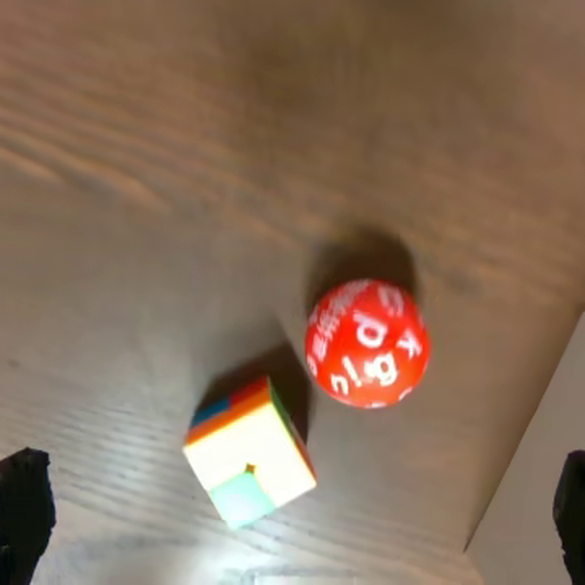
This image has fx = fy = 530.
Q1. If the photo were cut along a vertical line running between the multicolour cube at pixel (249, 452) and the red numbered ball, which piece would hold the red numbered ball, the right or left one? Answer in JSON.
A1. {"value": "right"}

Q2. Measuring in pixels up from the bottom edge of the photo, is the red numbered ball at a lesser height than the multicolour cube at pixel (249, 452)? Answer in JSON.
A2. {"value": "no"}

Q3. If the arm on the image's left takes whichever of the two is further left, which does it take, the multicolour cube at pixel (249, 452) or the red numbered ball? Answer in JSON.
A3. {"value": "the multicolour cube"}

